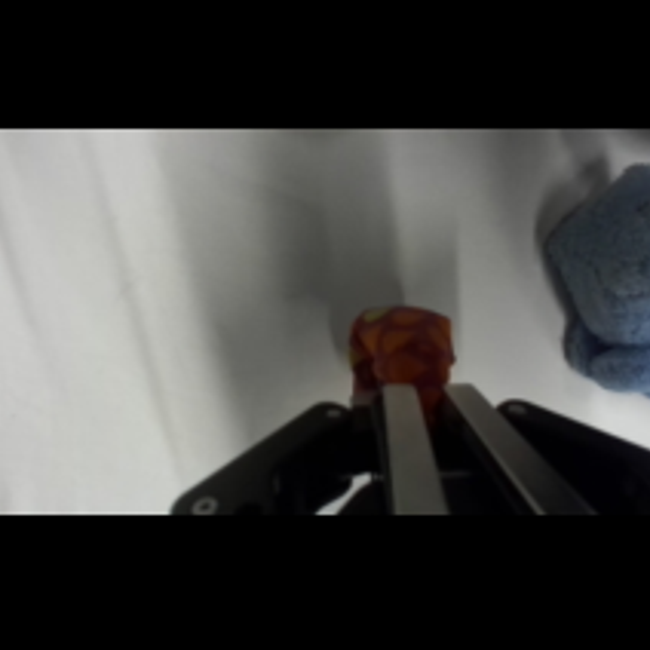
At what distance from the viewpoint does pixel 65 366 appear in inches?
8.45

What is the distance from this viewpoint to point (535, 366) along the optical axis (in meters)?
0.23

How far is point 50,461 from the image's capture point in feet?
0.75

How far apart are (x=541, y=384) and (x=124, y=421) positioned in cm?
26.2

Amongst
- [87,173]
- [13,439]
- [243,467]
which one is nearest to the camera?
[243,467]

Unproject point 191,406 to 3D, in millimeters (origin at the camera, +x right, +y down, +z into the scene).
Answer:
(-81, 50, 226)

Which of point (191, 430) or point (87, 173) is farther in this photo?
point (191, 430)

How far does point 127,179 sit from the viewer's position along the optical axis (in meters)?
0.19

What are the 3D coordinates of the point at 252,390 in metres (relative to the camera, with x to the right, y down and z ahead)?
(-0.044, 0.040, 0.226)

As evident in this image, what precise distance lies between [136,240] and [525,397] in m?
0.25

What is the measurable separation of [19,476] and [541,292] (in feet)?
1.11

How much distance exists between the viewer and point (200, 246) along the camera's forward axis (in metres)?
0.20

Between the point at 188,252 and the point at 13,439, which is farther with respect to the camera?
the point at 13,439

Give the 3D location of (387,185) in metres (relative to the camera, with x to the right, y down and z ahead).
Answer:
(0.034, -0.075, 0.200)

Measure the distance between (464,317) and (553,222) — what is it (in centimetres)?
7.2

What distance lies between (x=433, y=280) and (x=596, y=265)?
77 millimetres

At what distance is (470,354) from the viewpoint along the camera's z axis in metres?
0.23

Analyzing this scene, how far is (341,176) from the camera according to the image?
19.7 centimetres

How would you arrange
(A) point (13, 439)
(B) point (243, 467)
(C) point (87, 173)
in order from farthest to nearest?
(A) point (13, 439)
(C) point (87, 173)
(B) point (243, 467)

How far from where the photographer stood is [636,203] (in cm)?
17.0

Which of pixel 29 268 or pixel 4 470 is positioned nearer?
pixel 29 268

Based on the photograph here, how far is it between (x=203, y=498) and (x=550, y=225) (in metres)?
0.22

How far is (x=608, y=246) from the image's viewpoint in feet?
0.57
